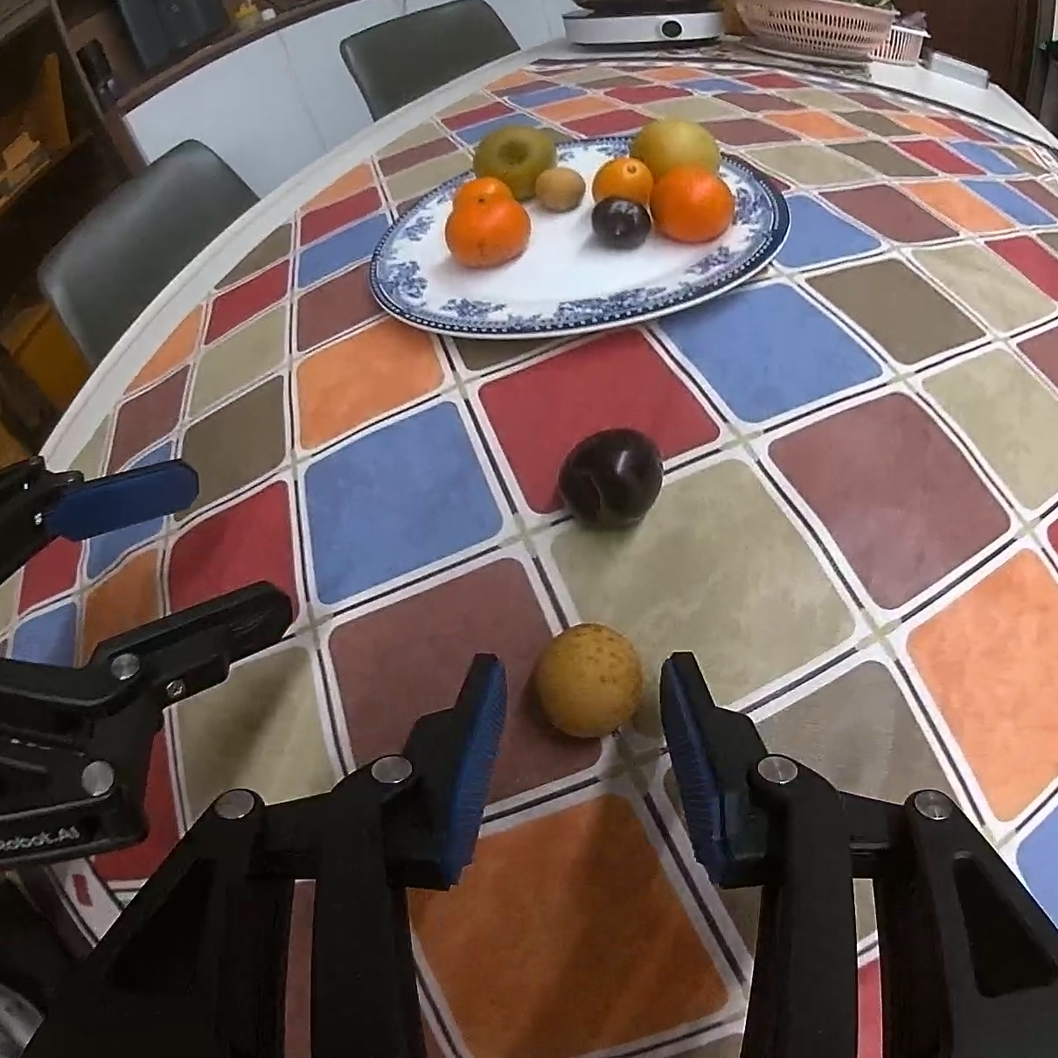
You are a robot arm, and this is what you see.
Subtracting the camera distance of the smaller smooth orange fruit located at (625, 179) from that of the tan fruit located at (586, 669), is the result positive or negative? Negative.
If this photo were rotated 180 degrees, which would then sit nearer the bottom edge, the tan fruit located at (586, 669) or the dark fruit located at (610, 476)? The dark fruit.
